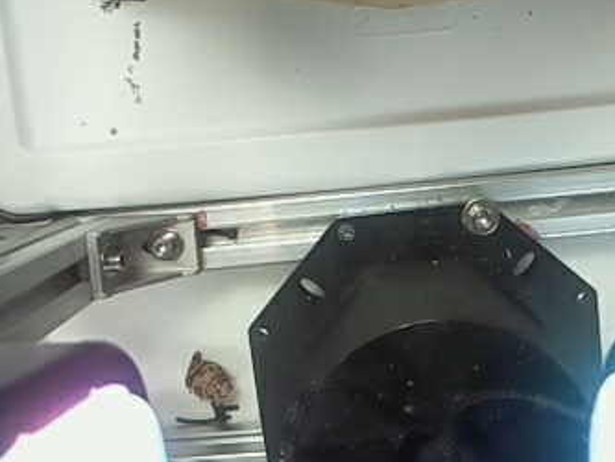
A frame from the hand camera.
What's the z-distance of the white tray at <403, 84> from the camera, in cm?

Roughly 27.3 centimeters

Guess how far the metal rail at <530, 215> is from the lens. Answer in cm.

Roughly 27.4 centimeters

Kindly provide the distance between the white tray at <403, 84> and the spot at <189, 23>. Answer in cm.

Roughly 10.4 centimeters

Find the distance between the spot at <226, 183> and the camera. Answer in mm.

Roughly 291 millimeters

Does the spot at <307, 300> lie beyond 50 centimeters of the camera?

Nope

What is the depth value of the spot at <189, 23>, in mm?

Roughly 280 millimeters

